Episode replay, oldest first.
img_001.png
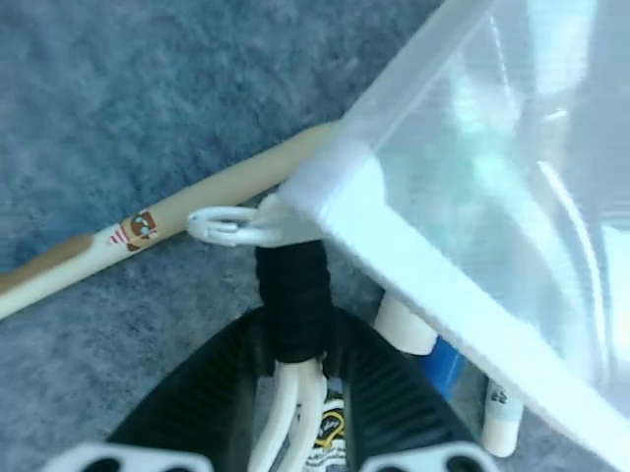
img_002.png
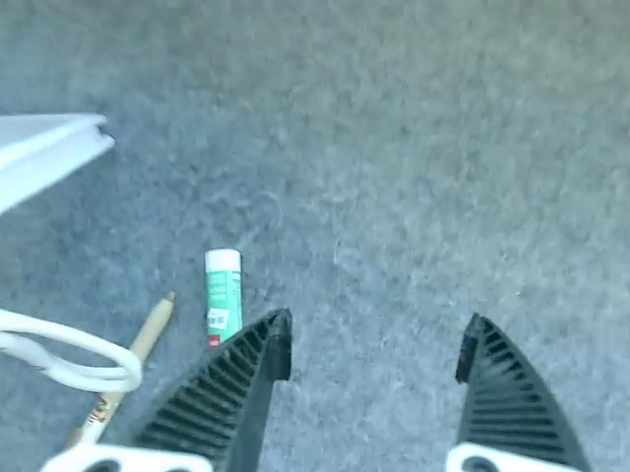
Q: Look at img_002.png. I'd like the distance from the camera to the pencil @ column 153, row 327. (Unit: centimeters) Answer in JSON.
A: {"answer_cm": 25.3}
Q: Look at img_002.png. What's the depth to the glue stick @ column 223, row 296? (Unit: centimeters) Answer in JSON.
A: {"answer_cm": 24.7}
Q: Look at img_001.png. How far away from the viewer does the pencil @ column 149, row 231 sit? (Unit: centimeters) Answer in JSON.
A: {"answer_cm": 12.9}
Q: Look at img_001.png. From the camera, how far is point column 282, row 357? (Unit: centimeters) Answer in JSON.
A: {"answer_cm": 11.5}
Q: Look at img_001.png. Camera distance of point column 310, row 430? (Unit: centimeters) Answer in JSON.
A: {"answer_cm": 11.9}
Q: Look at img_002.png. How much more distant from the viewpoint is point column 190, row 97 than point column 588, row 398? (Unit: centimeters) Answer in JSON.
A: {"answer_cm": 4.7}
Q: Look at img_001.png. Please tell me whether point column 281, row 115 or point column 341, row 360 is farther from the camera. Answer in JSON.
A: {"answer": "point column 281, row 115"}
